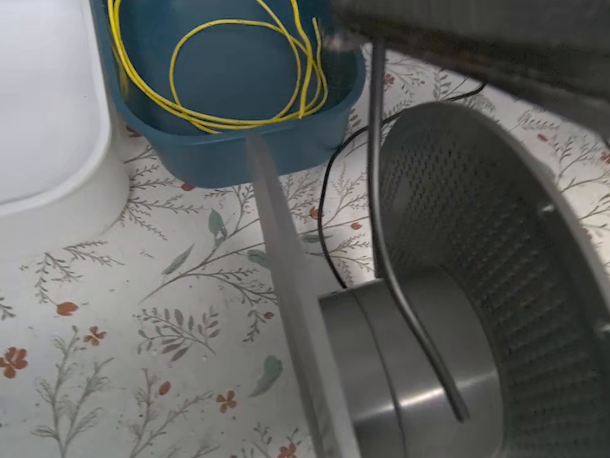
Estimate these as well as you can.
Which one is more distant from the lens: the spot at pixel <146, 229> or the spot at pixel <270, 397>?
Answer: spot at pixel <146, 229>
The spot at pixel <76, 317> or the spot at pixel <310, 41>, farther from camera?
Answer: spot at pixel <310, 41>
Depth reading at the spot at pixel <532, 203> in inches? Just the number.
Answer: 4.1
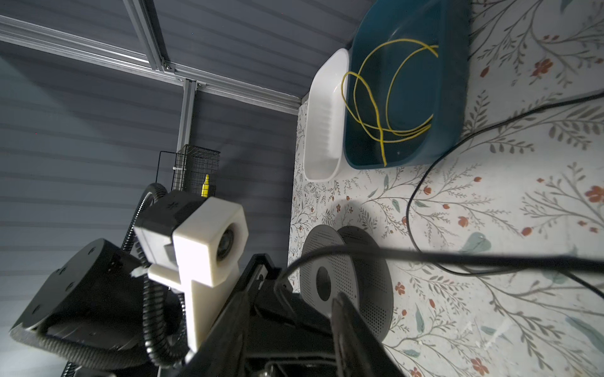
Which one is more distant from the lens: the spot at pixel <405, 99> or the spot at pixel <476, 162>?
Answer: spot at pixel <405, 99>
The spot at pixel <537, 48> or the spot at pixel <327, 258>, farther from camera?
Answer: spot at pixel <327, 258>
Depth reading at the spot at pixel <503, 154> in inches? Just the number.
Answer: 8.5
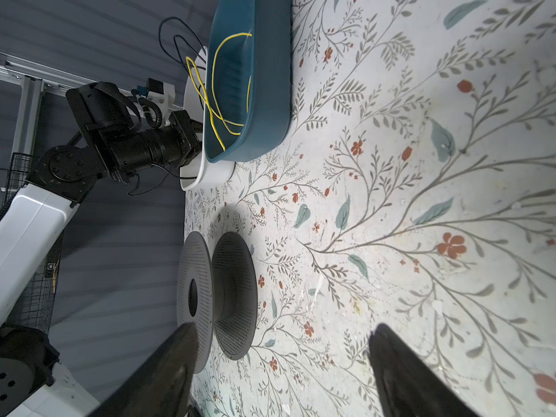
Which one is more distant from the lens: the spot at pixel <477, 65> or the spot at pixel <305, 245>?
Answer: spot at pixel <305, 245>
The spot at pixel <240, 370> or the table @ <284, 332>, farther from camera?
Answer: spot at pixel <240, 370>
Depth reading at the spot at pixel <324, 121> in inches? Just the number.
Answer: 9.9
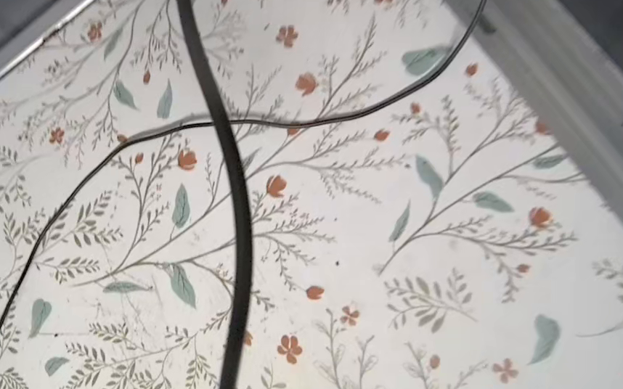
Which one is more distant from the lens: the spot at pixel <1, 117> or the spot at pixel <405, 322>?
Answer: spot at pixel <1, 117>
Depth reading at the spot at pixel <121, 53> in inches? Just the number.
Answer: 15.4
